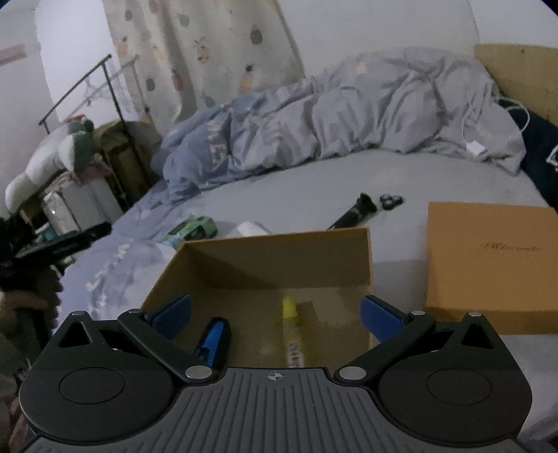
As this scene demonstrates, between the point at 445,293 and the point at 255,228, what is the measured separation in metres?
0.408

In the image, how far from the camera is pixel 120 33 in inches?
42.00

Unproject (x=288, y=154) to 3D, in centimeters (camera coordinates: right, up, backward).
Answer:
(4.3, 25.5, -82.5)

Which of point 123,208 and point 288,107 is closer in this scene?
point 288,107

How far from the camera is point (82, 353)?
52 millimetres

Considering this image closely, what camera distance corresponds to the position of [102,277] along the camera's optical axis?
1.995 feet

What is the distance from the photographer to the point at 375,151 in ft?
2.578

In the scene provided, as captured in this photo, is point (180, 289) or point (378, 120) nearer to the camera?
point (180, 289)

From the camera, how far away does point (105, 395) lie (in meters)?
0.041

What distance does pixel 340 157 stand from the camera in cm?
81.2

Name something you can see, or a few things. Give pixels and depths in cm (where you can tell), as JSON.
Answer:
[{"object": "yellow tube", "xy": [292, 331], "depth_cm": 31.0}, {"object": "tissue pack", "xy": [192, 228], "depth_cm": 58.2}, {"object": "brown open box", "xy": [279, 258], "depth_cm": 36.5}, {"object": "wooden headboard", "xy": [523, 73]}]

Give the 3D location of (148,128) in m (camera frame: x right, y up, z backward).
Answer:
(-0.808, 0.668, -1.437)

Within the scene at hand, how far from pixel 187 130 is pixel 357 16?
3.368 ft

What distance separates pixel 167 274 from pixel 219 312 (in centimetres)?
10.6

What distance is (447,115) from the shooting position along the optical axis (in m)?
0.688

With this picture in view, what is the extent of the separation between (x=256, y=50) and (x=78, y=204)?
1.174 meters

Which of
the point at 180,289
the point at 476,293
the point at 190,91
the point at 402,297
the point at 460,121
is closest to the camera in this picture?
the point at 476,293

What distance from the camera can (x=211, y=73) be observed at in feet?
3.930
